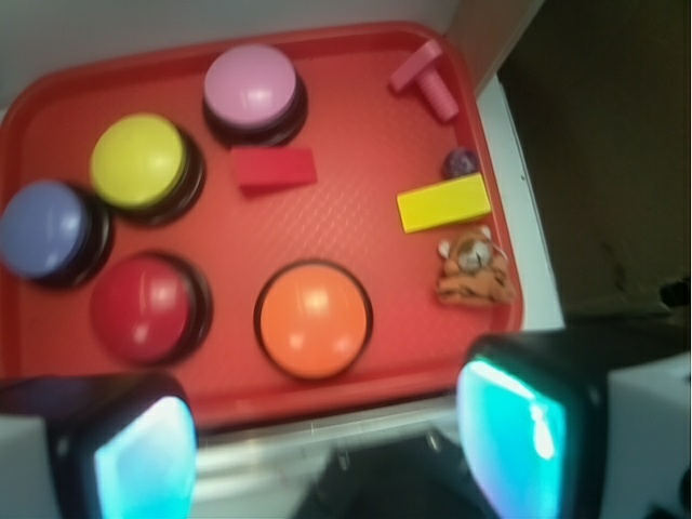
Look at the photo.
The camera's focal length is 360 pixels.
Measured in 3D, the distance from the spot at 388,403 to the spot at 334,481 is 6.7 cm.
The spot at 334,481 lies at roughly 22.4 cm from the camera.
The straight-line distance between the spot at 315,198 and the spot at 303,257 is 4.9 cm.
